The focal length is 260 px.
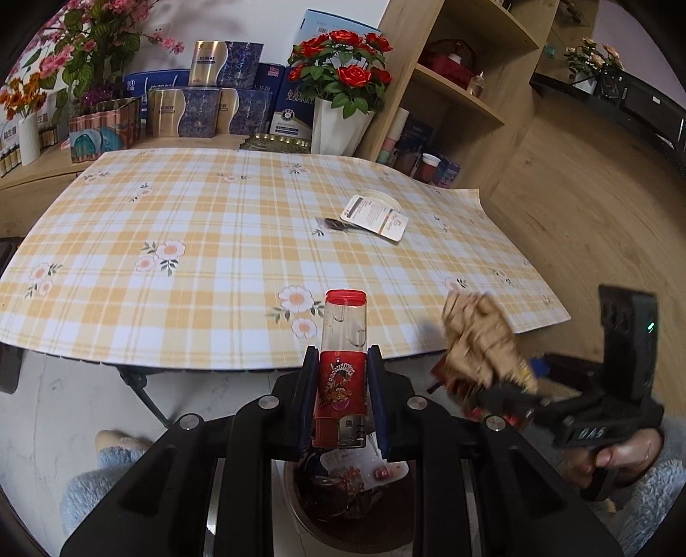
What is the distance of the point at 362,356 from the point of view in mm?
118

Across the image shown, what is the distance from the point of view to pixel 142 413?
47.8cm

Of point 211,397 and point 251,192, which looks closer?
point 251,192

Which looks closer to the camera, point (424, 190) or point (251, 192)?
point (251, 192)

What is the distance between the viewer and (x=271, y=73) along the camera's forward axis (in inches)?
24.63

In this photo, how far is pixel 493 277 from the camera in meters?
0.489

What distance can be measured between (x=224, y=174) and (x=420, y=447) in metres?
0.521

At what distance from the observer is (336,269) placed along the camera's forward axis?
0.344 m

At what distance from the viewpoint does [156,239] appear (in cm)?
27.7

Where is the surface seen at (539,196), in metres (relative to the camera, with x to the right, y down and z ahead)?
(0.681, -0.306, 0.681)

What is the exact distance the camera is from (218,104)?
605mm

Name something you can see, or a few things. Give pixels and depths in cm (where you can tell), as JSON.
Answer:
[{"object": "dark scrap", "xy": [338, 225], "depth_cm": 41.7}, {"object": "white packet", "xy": [374, 216], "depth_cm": 43.8}, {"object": "clear plastic bottle", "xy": [343, 325]}, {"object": "dark brown bin", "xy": [296, 510], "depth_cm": 23.9}, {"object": "checked tablecloth", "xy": [193, 239], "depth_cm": 29.8}]

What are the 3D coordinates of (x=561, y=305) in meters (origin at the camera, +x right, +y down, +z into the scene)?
(0.634, 0.059, 0.560)

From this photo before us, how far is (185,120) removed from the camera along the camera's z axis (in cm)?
58.2

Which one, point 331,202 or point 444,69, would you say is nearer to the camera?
point 331,202

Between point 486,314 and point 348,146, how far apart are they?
0.656m

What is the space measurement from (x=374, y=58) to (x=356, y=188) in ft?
1.221

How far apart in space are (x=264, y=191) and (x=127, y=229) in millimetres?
246
